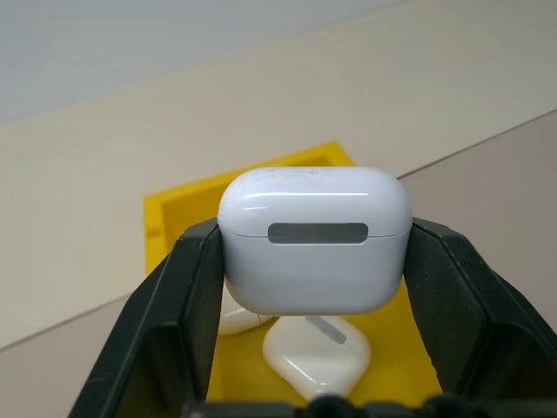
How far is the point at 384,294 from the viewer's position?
9.1 cm

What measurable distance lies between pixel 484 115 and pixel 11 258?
0.43 metres

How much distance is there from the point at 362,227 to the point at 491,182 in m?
0.24

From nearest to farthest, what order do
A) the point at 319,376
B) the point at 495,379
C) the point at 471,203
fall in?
the point at 495,379 < the point at 319,376 < the point at 471,203

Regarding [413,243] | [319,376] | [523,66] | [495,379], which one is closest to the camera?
[495,379]

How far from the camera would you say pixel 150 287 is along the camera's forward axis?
6.6cm

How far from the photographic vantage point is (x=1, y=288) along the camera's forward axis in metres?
0.25

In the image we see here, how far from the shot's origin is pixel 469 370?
0.210 ft

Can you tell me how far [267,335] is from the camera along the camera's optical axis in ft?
0.58

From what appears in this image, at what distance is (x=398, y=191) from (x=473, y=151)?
26.1 centimetres

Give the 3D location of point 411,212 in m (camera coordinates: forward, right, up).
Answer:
(0.085, 0.033, -0.001)

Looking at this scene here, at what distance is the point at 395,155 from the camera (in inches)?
11.71

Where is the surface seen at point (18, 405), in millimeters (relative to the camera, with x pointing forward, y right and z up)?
(184, -141, -107)

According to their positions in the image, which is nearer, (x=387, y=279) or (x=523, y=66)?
(x=387, y=279)

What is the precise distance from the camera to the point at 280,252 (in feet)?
0.28

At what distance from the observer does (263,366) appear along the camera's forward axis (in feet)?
0.60

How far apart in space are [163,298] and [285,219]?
0.110 ft

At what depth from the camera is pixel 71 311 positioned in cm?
22.7

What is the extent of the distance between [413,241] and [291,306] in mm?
36

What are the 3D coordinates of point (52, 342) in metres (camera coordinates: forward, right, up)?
(0.211, -0.141, -0.083)

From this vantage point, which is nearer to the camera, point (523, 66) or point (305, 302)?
point (305, 302)

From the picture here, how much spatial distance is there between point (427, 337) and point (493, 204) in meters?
0.22

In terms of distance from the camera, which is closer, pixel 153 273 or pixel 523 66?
pixel 153 273
